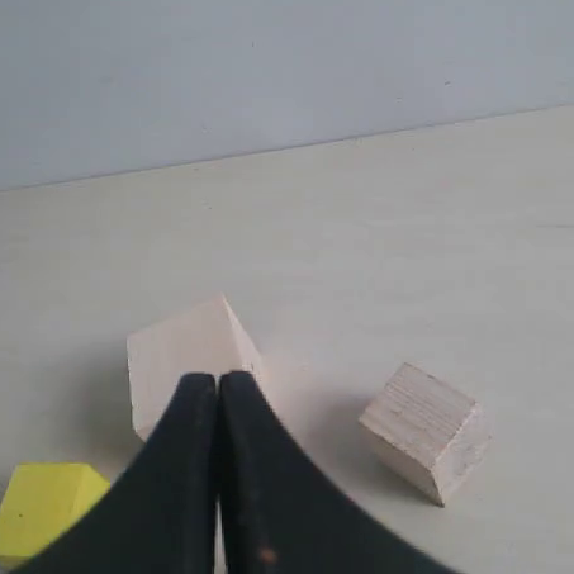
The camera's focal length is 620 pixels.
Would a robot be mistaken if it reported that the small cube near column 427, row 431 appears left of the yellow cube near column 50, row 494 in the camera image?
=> Yes
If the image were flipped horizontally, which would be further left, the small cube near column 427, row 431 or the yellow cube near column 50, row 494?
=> The small cube
